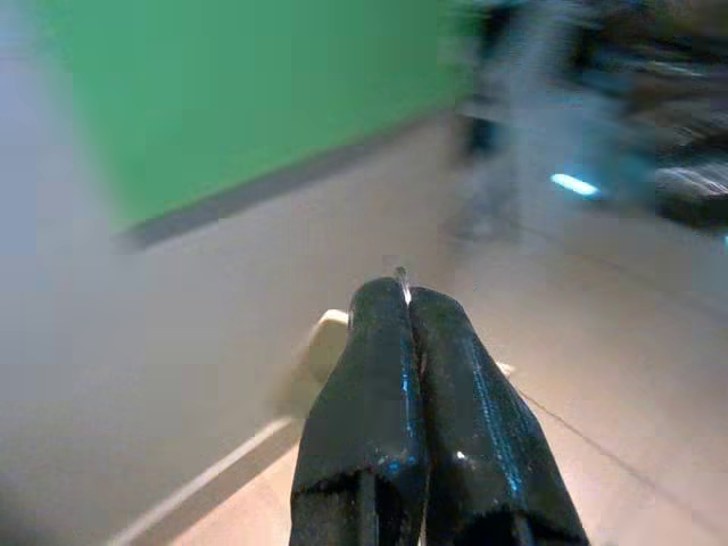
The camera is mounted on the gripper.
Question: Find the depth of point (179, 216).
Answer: 56.4 centimeters

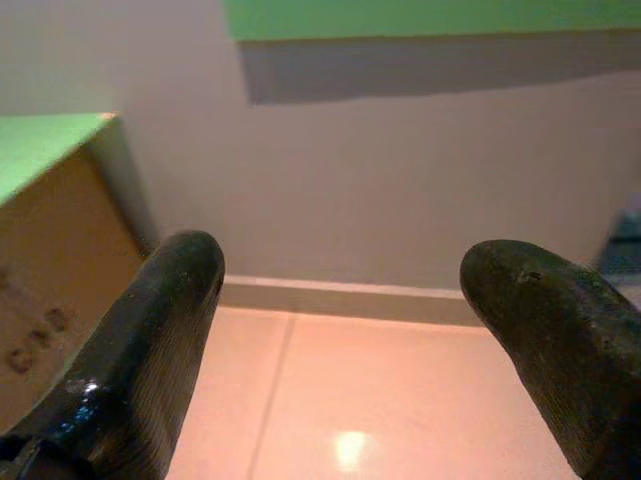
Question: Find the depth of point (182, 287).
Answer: 7.7 centimeters

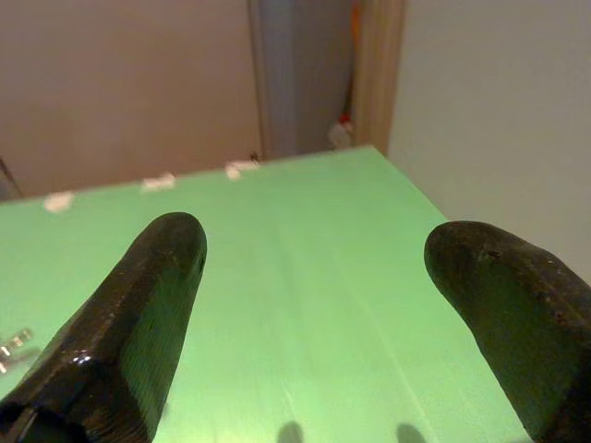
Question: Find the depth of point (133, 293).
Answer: 6.5 centimeters

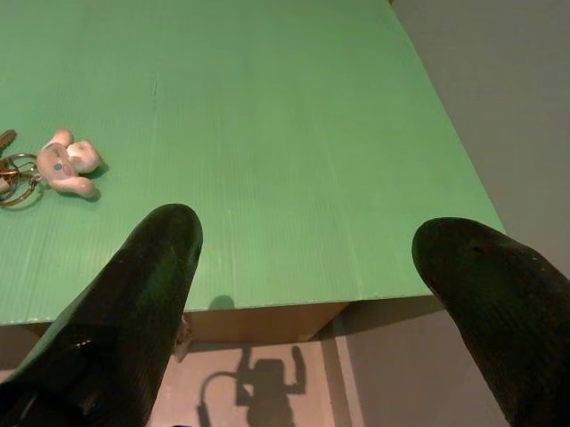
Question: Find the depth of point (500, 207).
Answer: 31.1 centimeters

